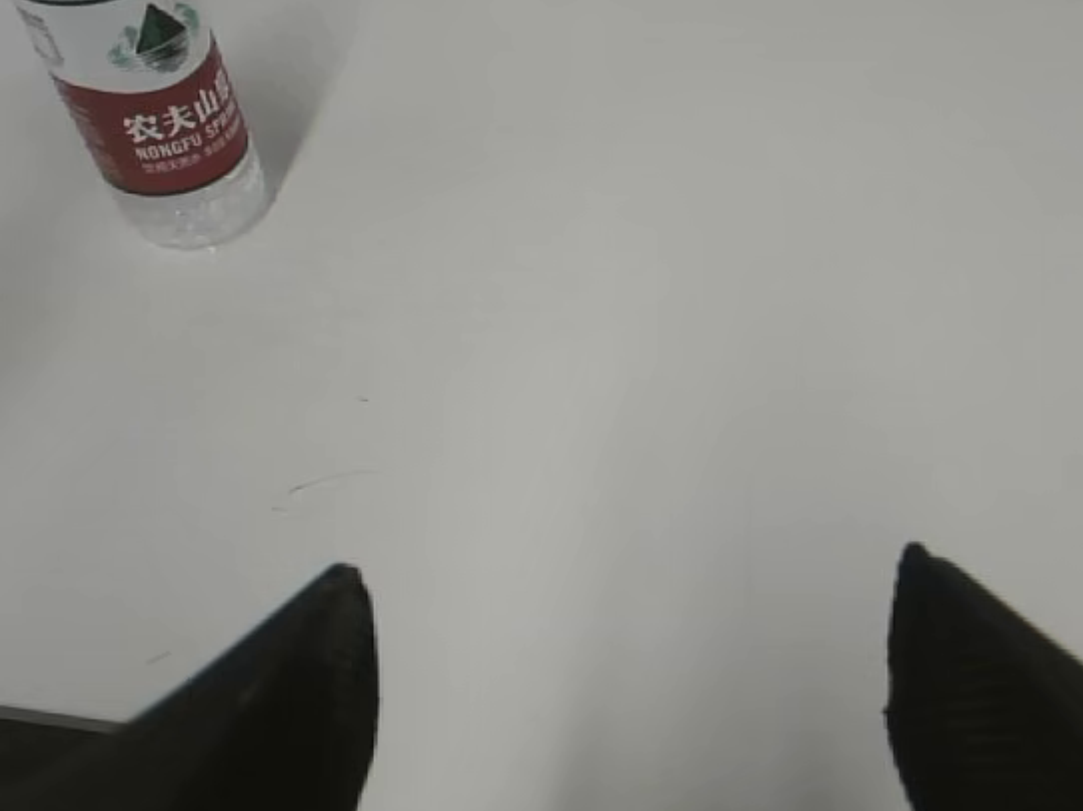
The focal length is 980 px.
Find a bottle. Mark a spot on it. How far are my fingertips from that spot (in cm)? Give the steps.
Where the fingertips would meet: pixel (634, 626), depth ≈ 12.1 cm
Bottle: pixel (166, 118), depth ≈ 38.7 cm
Forward = object depth - fingertip depth = 38.7 - 12.1 = 26.6 cm
Right of the fingertips ≈ -18.5 cm
Down from the fingertips ≈ -14.4 cm
Total distance = √(forward² + right² + down²) = √(26.6² + (-18.5)² + (-14.4)²) = 35.5 cm
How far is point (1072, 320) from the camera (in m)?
0.446
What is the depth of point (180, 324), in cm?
41.9
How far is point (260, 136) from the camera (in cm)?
48.8
